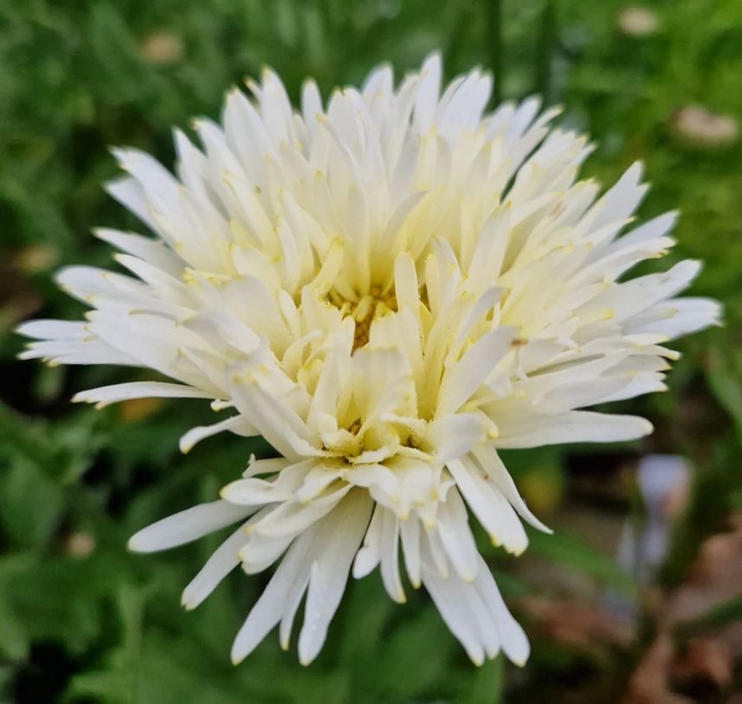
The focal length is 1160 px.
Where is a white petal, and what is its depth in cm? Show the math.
Position in the image: (139, 393)
Edge pixels: (73, 396), (208, 393)
Span in pixels = √((208 − 73)² + (396 − 393)²) = 135 px
Actual span ≈ 1.6 cm
Distance from the camera = focal length × actual span ÷ span in pixels = 1160 × 1.6 ÷ 135 = 13.7 cm
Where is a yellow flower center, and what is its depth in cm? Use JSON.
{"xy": [365, 311], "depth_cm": 16.7}
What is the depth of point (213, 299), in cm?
14.2
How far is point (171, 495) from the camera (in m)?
0.231
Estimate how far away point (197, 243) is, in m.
0.155
